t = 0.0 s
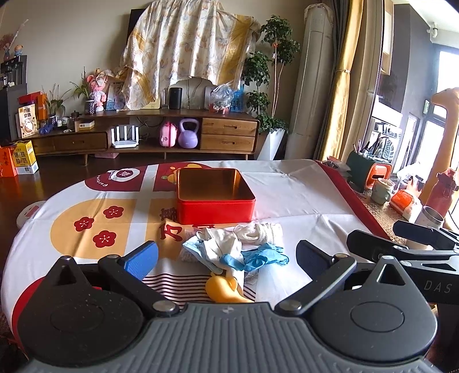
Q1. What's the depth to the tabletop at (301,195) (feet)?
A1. 2.2ft

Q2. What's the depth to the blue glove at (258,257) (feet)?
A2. 1.1ft

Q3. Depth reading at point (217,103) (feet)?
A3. 5.9ft

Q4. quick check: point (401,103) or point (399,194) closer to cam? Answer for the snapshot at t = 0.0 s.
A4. Point (399,194)

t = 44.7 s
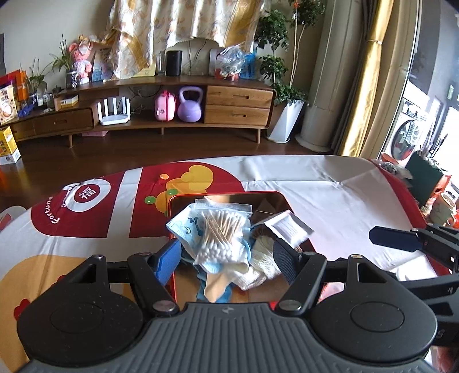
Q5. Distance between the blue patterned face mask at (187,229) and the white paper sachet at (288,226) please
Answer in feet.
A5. 0.4ft

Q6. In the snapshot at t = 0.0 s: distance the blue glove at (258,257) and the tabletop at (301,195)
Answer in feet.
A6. 1.3ft

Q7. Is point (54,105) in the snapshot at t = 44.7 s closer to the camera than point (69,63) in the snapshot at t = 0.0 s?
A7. Yes

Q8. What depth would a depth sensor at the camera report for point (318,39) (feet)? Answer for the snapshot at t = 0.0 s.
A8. 4.8ft

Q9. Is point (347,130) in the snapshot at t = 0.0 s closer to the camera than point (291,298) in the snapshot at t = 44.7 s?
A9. No

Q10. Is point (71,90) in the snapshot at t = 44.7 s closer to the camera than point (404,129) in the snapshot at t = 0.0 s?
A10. Yes

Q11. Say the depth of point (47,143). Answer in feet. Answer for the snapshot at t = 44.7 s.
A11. 4.5ft

